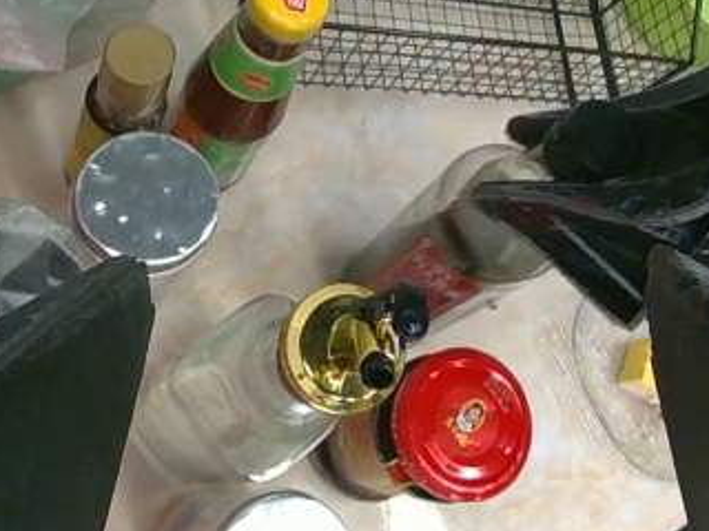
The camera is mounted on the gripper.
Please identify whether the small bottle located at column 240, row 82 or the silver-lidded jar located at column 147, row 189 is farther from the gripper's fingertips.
the small bottle
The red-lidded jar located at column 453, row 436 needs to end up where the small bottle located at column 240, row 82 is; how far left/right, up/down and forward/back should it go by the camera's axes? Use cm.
left: 9.4 cm; up: 15.4 cm; forward: 1.8 cm
